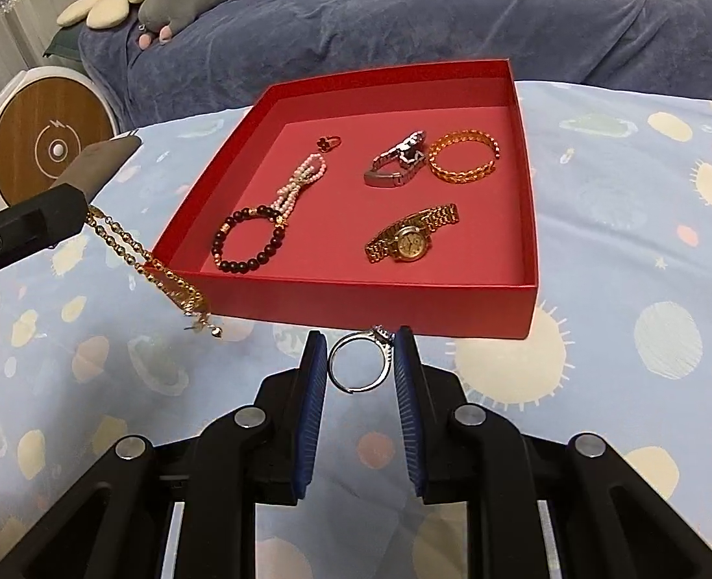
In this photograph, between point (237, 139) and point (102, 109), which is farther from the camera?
point (102, 109)

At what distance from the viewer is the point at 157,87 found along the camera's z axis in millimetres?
945

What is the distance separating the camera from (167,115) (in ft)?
3.308

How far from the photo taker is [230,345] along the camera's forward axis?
251 millimetres

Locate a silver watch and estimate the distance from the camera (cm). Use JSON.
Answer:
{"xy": [395, 160], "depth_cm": 31.7}

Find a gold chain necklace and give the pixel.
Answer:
(150, 271)

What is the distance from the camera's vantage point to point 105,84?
38.06 inches

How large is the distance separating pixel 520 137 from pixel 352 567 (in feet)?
0.887

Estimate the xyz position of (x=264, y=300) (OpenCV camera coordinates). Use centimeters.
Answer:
(-5.4, 0.7, 23.1)

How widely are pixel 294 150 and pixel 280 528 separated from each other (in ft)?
1.044

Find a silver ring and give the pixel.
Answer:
(358,365)

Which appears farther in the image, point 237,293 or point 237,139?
point 237,139

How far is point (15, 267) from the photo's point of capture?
0.412 m

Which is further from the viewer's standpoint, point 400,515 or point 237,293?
point 237,293

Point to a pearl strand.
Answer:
(301,180)

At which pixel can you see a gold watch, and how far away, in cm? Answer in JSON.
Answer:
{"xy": [408, 236], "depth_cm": 24.6}

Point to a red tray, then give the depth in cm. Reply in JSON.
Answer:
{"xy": [371, 316], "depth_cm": 21.5}

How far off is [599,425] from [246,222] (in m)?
0.290

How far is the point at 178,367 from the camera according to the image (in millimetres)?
250

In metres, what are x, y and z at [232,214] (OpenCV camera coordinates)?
(-0.102, -0.060, 0.316)

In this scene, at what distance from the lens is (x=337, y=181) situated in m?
0.321

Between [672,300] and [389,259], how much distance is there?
0.185 meters

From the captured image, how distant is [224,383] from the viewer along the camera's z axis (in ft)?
0.773
